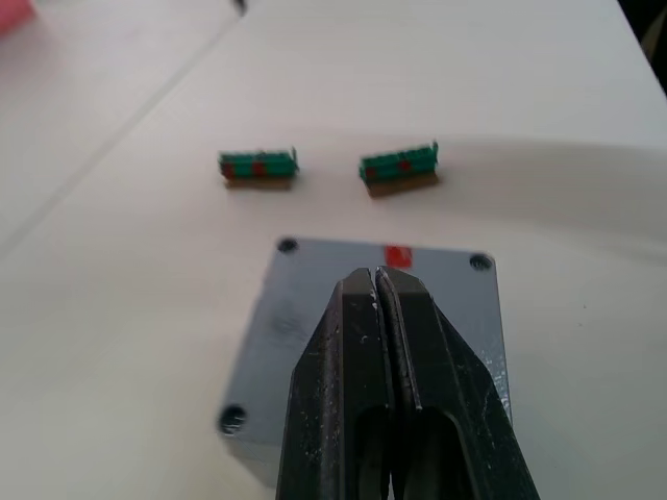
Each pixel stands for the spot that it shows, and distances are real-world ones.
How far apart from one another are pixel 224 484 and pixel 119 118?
0.928ft

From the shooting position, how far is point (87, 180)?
26.8 cm

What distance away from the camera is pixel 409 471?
62 millimetres

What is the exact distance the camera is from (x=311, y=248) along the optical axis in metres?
0.144

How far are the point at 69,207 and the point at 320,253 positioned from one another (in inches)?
7.63

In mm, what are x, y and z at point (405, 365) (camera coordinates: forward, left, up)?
(62, -11, -18)

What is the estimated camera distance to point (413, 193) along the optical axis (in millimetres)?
242

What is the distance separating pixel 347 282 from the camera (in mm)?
80

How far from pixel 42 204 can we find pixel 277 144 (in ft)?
0.503

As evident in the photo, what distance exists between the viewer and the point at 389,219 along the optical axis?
0.230 metres

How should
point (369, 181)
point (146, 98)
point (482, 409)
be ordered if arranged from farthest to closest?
1. point (146, 98)
2. point (369, 181)
3. point (482, 409)

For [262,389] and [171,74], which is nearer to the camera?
[262,389]

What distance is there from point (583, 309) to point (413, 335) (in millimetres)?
156

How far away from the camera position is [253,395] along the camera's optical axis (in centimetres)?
11.0

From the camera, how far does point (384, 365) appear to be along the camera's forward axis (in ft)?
0.206

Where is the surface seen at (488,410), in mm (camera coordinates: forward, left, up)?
(58, -22, -23)

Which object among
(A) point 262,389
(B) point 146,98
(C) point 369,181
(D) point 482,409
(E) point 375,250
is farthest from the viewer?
(B) point 146,98

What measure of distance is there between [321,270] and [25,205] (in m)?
0.227

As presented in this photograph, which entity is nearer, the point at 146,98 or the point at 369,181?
the point at 369,181

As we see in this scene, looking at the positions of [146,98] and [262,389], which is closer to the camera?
[262,389]

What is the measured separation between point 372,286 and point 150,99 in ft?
1.065

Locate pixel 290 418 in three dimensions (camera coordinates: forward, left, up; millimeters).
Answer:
(59, 6, -25)

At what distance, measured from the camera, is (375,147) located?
10.73 inches
